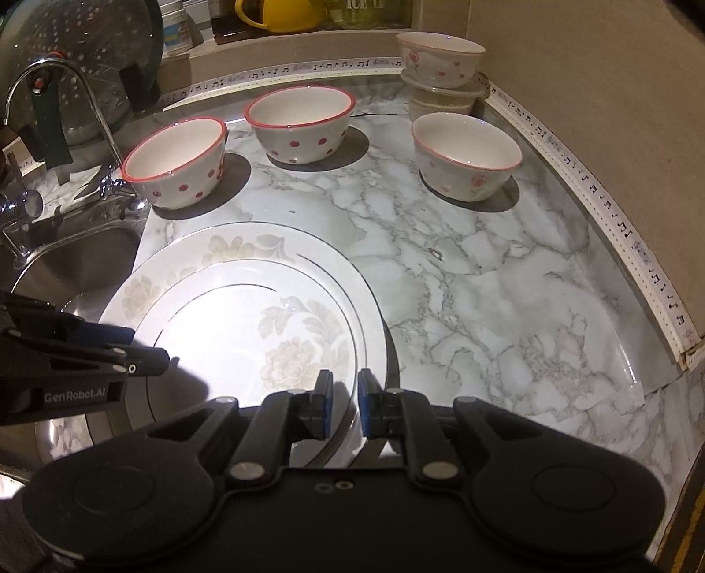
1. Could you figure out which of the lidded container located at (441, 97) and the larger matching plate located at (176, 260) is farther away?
The farther one is the lidded container.
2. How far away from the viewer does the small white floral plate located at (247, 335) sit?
The camera is 21.5 centimetres from the small white floral plate located at (247, 335).
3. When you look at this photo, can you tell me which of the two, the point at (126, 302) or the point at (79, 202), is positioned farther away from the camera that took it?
The point at (79, 202) is the farther one.
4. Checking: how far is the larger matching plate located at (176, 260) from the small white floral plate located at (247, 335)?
It comes to 8.5 centimetres.
